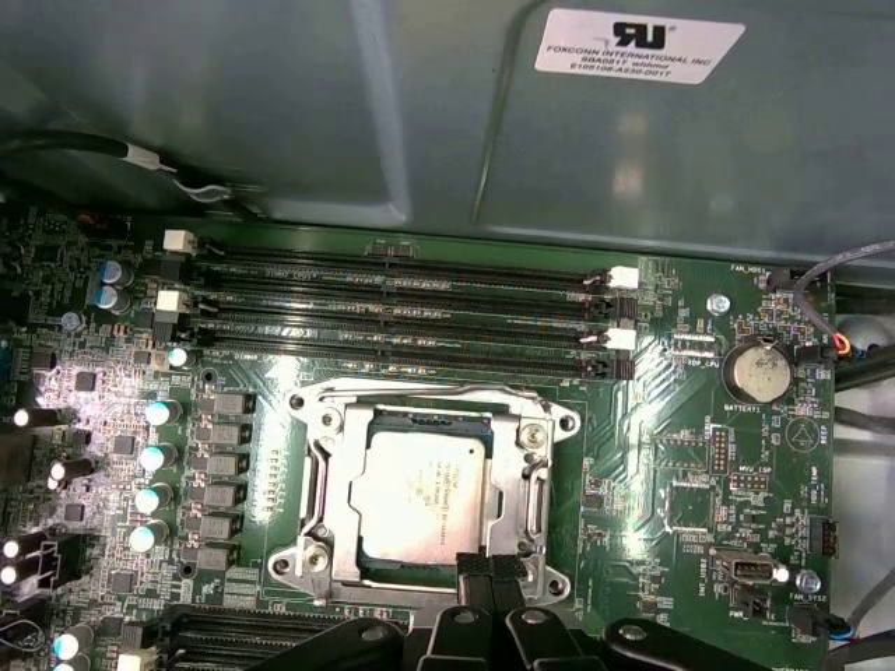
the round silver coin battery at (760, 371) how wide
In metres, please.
0.024 m
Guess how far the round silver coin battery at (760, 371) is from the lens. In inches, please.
7.5 in
